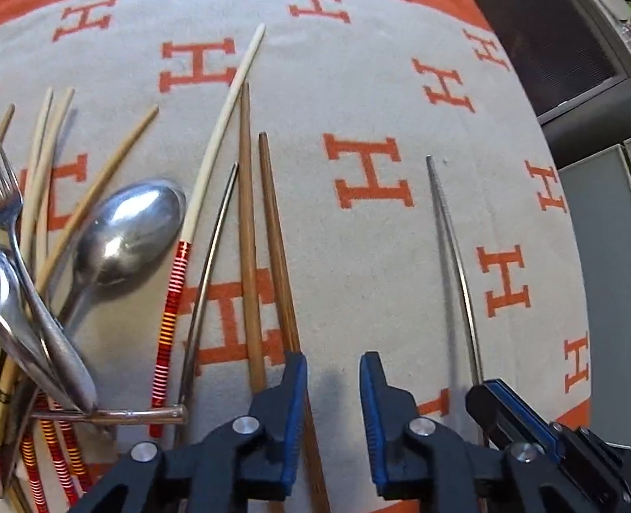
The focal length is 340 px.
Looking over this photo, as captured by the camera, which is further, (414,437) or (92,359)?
(92,359)

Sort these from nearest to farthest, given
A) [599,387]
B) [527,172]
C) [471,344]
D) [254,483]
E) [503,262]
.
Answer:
1. [254,483]
2. [471,344]
3. [503,262]
4. [527,172]
5. [599,387]

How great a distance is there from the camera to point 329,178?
0.173 meters

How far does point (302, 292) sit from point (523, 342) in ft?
0.522

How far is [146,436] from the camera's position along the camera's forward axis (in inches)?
4.85

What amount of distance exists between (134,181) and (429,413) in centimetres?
19.7

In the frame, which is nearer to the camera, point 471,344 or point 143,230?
point 143,230

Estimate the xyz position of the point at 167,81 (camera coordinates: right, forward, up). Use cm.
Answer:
(-8.4, 15.7, 10.0)

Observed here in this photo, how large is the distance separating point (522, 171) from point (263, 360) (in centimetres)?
23.5

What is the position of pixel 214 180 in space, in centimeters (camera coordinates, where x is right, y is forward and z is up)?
(-4.9, 15.6, 3.8)

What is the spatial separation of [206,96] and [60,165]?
3.46 inches

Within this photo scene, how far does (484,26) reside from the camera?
265 mm

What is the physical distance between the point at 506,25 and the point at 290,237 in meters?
0.737

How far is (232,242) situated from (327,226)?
0.047 metres

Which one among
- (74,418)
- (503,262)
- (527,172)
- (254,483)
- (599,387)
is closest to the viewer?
(254,483)

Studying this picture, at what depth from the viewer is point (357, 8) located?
210 mm

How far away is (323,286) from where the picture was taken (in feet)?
0.527

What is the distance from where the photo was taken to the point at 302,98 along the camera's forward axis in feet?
0.583

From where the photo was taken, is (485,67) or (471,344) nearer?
(471,344)

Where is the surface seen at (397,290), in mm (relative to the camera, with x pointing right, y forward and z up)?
(43, 171, -18)

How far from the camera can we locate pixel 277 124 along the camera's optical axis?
170 millimetres

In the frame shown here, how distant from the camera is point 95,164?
0.139m

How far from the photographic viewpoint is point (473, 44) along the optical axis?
0.807 feet
